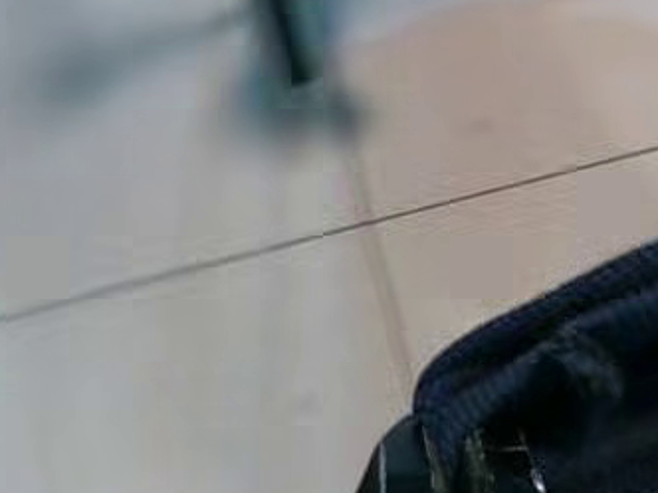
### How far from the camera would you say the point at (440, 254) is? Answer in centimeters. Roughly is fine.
It's roughly 77 centimeters from the lens.

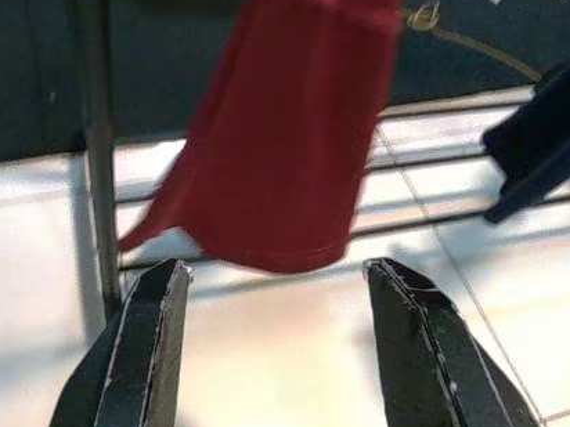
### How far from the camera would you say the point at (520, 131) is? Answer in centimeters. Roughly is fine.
It's roughly 82 centimeters from the lens.

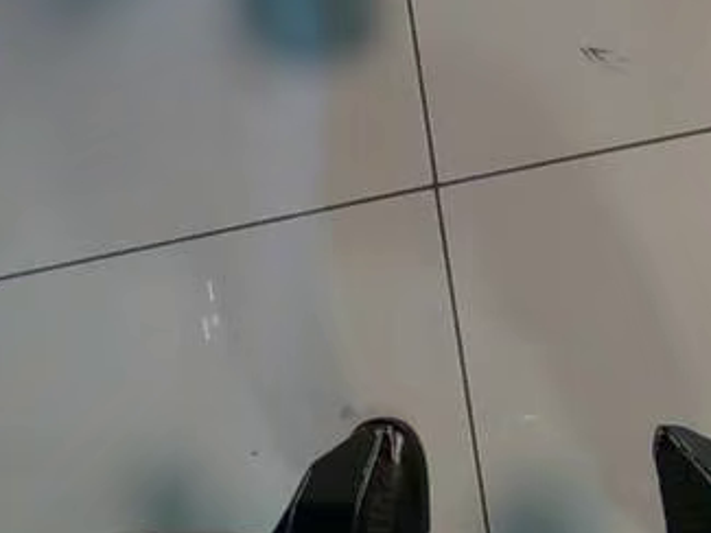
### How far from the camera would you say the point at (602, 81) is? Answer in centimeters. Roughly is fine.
It's roughly 63 centimeters from the lens.

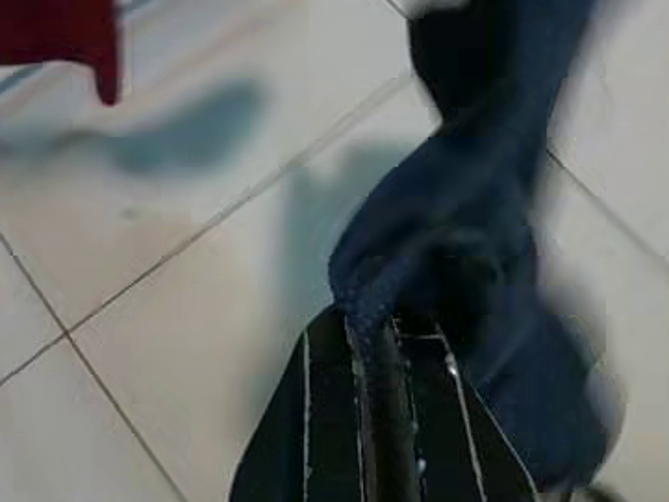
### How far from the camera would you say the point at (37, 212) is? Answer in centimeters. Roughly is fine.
It's roughly 85 centimeters from the lens.

